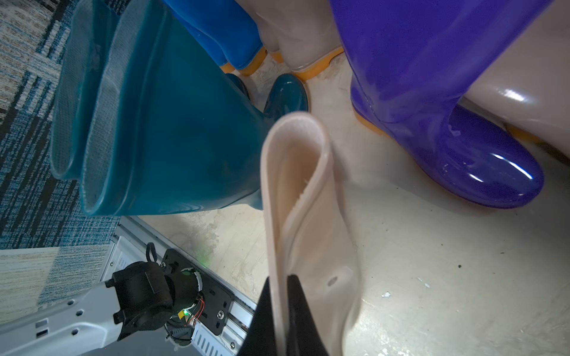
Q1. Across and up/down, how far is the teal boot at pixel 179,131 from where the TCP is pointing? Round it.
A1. 3 inches left and 2 inches up

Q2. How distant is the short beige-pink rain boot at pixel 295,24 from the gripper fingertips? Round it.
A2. About 13 inches

